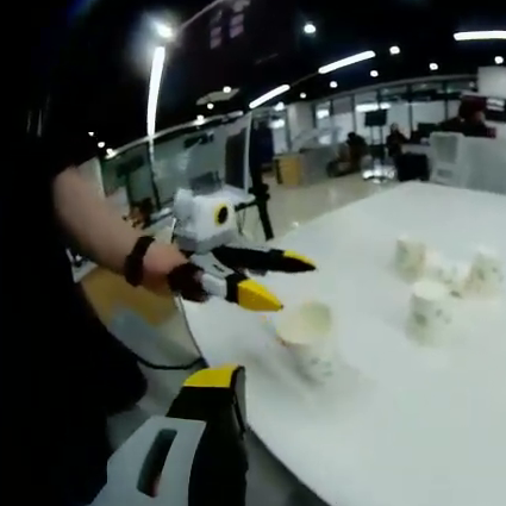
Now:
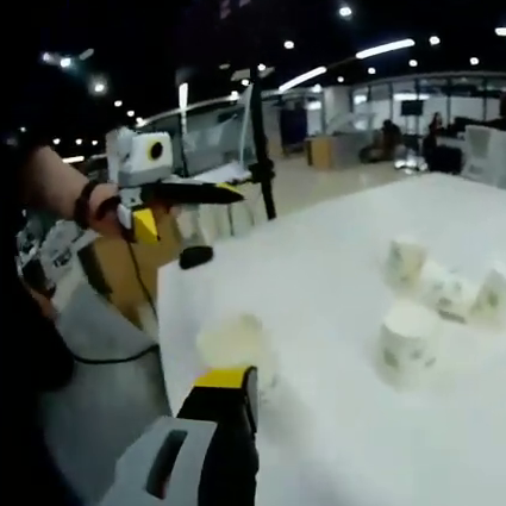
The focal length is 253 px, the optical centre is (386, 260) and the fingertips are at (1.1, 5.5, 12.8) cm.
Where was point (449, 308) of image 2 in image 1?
[449, 287]
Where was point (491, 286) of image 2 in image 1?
[478, 265]
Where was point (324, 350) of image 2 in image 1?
[362, 327]
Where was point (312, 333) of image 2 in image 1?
[348, 318]
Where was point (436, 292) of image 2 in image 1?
[440, 275]
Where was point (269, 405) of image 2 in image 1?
[332, 374]
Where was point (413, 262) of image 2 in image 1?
[417, 255]
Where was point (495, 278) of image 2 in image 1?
[480, 258]
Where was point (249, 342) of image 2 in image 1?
[320, 321]
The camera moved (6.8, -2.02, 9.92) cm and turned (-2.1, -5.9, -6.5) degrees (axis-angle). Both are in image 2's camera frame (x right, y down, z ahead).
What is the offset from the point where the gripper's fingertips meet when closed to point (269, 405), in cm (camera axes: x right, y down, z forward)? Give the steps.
Match in image 1: (332, 374)
Lens distortion: too large to triangulate
Depth by eye ≈ 21.8 cm
Right of the camera ≈ -12.6 cm
Down from the camera ≈ 15.6 cm
From the fingertips = (right, down, depth) − fingertips = (-12.6, 15.6, 21.8) − (1.1, 5.5, 12.8) = (-13.7, 10.1, 9.0) cm
If I closed now, would that point be between the fingertips? no
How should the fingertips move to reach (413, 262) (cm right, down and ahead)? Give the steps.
Match in image 1: (417, 255)
Lens distortion: small
With the camera's turn undone = (417, 255) rotated by (2.1, 5.9, 6.5) degrees = (445, 251)
Parallax in x = 445 − 413 = 32 px
Pixels from centre = 445 − 386 = 59 px
Depth = (focal length × move right − pixels from centre × move ahead) ÷ parallax = (253 × 6.8 − 59 × 9.92) ÷ 32 = (1720.4 − 585.28) ÷ 32 = 1135.12 ÷ 32 = 35.5 cm
Right of the camera = (x − centre x) × depth ÷ focal length = (413 − 386) × 35.5 ÷ 253 = 3.8 cm
Down from the camera = (y − centre y) × depth ÷ focal length = (262 − 260) × 35.5 ÷ 253 = 0.3 cm
From the fingertips = (right, down, depth) − fingertips = (3.8, 0.3, 35.5) − (1.1, 5.5, 12.8) = (2.7, -5.2, 22.7) cm
If I closed now, would that point be between the fingertips? no
